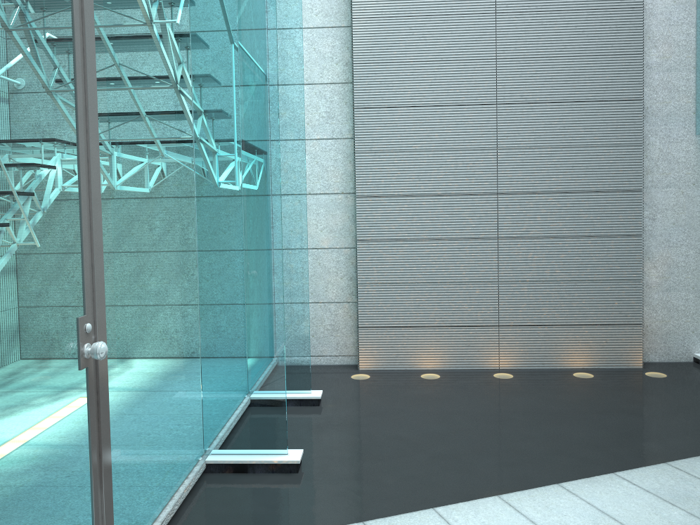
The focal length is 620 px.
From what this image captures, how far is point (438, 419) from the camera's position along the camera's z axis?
11.2ft

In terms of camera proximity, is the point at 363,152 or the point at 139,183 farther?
the point at 363,152

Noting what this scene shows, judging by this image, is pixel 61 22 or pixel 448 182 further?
pixel 448 182

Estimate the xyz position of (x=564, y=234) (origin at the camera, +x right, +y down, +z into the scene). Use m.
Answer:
(1.49, -0.20, 4.34)

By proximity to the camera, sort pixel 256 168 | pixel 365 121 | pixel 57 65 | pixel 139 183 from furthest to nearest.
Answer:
pixel 365 121
pixel 256 168
pixel 139 183
pixel 57 65

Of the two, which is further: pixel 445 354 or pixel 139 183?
pixel 445 354

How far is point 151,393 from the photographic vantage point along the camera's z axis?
2192 mm

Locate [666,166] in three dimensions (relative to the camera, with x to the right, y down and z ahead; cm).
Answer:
(227, -69, 446)

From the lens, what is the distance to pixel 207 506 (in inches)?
96.6

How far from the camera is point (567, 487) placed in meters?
2.42

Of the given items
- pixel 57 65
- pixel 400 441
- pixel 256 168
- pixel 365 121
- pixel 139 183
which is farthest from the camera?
pixel 365 121

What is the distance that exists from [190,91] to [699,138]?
11.9ft

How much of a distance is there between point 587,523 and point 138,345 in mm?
1627

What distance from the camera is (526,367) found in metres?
4.43

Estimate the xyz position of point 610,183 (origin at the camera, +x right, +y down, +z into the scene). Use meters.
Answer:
(1.80, -0.55, 4.30)

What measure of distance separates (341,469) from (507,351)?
2.03 metres

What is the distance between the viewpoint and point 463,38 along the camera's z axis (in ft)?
14.0

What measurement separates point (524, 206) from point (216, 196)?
7.95 ft

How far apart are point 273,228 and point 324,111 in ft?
6.75

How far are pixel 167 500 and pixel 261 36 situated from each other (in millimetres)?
1911

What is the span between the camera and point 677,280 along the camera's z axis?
4.52m

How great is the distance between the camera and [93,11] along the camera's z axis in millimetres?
1745

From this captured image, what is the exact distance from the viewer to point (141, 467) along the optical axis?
2097mm
